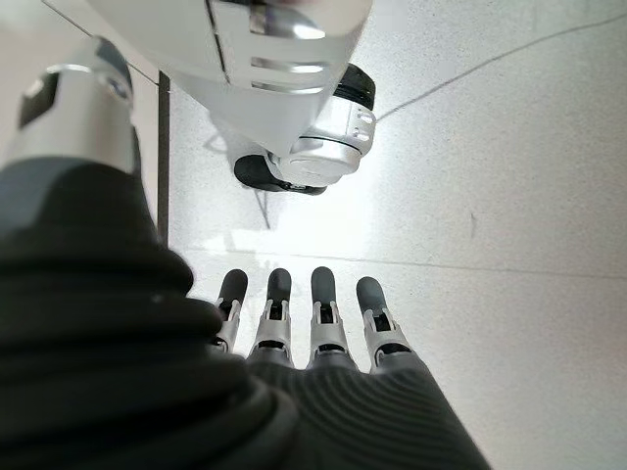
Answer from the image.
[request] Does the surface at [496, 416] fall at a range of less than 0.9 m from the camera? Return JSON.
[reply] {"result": true}
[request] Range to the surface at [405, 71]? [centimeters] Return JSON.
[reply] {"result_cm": 58.3}
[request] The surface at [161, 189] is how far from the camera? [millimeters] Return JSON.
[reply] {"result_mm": 553}
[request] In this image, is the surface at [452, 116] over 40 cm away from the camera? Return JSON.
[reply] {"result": true}
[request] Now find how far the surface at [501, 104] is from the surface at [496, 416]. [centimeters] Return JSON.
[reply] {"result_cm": 63.0}
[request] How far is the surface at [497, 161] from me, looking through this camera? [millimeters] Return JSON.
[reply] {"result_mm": 607}
